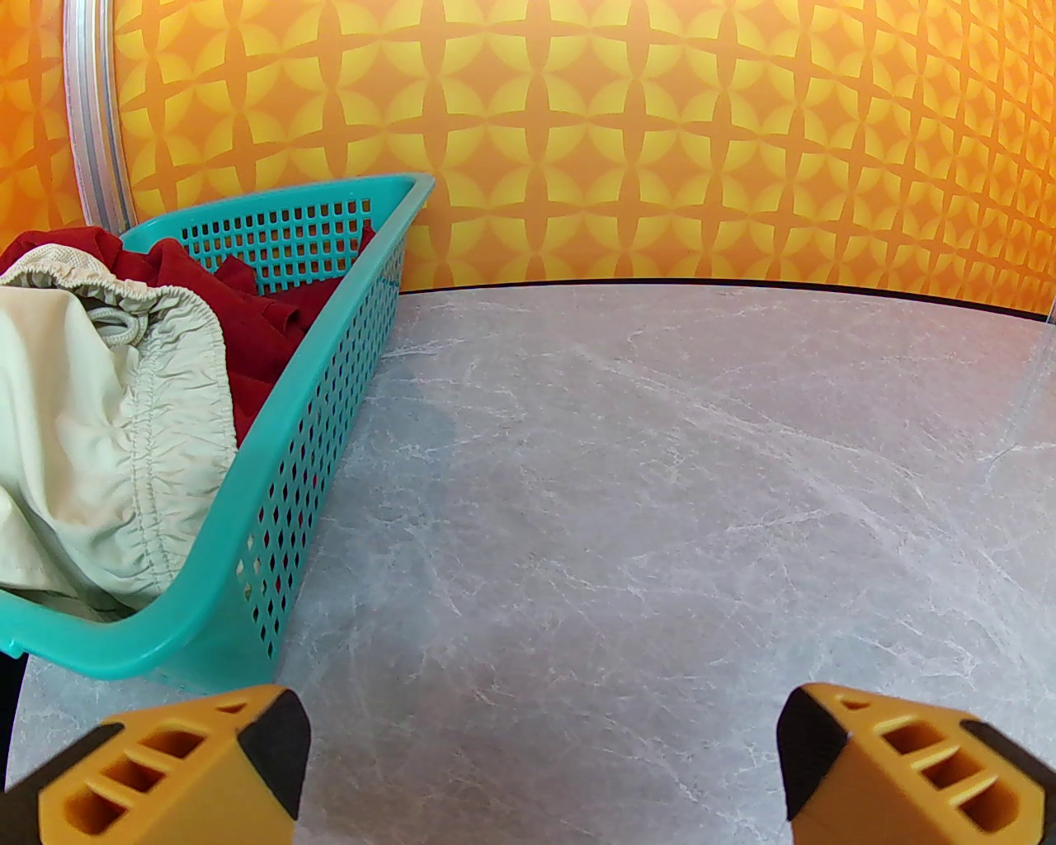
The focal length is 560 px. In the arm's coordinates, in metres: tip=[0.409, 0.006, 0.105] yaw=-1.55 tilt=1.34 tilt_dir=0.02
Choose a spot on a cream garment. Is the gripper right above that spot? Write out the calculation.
Cream garment: pixel (101, 462)
Going straight down, the gripper lands at: (506, 798)
Error right in the picture ≈ -0.151 m
Error up in the picture ≈ 0.081 m
Picture right, in the arm's axes = (cos(yaw), sin(yaw)) = (cos(-1.55), sin(-1.55)) = (0.021, -1.000)
Picture up, in the arm's axes = (-sin(yaw), cos(yaw)) = (1.000, 0.021)
Move = error right * picture right + error up * picture up = -0.151 * (0.021, -1.000) + 0.081 * (1.000, 0.021) = (0.078, 0.153) m
Target = tip + move = (0.409, 0.006) + (0.078, 0.153) = (0.487, 0.159) m
Length of the move = sqrt(0.078^2 + 0.153^2) = 0.172 m
Lined up (within 0.02 m)? 0.172 >= 0.02, so no
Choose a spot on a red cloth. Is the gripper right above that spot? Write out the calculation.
Red cloth: pixel (261, 330)
Going straight down, the gripper lands at: (506, 798)
Error right in the picture ≈ -0.139 m
Error up in the picture ≈ 0.229 m
Picture right, in the arm's axes = (cos(yaw), sin(yaw)) = (cos(-1.55), sin(-1.55)) = (0.021, -1.000)
Picture up, in the arm's axes = (-sin(yaw), cos(yaw)) = (1.000, 0.021)
Move = error right * picture right + error up * picture up = -0.139 * (0.021, -1.000) + 0.229 * (1.000, 0.021) = (0.226, 0.144) m
Target = tip + move = (0.409, 0.006) + (0.226, 0.144) = (0.635, 0.150) m
Length of the move = sqrt(0.226^2 + 0.144^2) = 0.268 m
Lined up (within 0.02 m)? 0.268 >= 0.02, so no
